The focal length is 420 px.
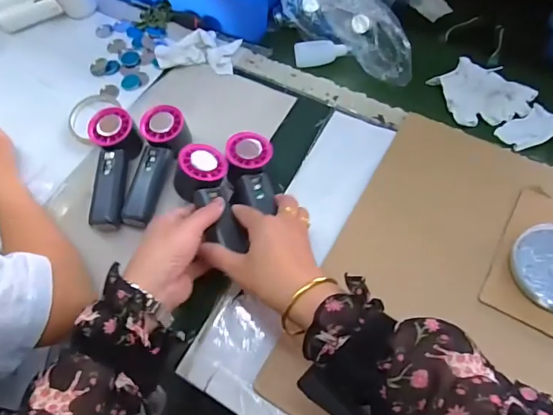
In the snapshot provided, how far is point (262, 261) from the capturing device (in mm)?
394

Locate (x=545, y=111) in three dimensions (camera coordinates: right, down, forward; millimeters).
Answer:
(385, -137, 589)

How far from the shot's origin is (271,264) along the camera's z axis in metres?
0.39

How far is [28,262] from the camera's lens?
1.348 ft

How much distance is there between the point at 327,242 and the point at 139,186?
0.24 metres

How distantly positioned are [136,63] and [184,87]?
4.05 inches

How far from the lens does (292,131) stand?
593mm

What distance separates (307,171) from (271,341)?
225 millimetres

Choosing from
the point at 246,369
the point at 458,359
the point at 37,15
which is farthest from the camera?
the point at 37,15

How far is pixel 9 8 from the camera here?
2.350 feet

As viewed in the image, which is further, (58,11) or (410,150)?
(58,11)

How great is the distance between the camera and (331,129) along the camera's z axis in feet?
1.94

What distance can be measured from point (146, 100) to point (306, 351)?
0.46 meters

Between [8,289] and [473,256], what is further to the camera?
[473,256]

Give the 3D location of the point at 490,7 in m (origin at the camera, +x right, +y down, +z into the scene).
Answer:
(0.382, -0.358, 0.730)

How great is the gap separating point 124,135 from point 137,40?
0.24 m

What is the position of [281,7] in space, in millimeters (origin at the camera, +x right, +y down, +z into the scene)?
(10, -327, 675)

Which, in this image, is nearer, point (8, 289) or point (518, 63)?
point (8, 289)

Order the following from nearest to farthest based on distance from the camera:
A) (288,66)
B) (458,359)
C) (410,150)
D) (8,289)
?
(458,359) → (8,289) → (410,150) → (288,66)

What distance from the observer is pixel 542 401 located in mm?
291

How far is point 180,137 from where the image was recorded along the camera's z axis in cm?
56.1

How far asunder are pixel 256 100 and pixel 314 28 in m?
0.17

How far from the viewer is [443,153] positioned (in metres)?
0.55
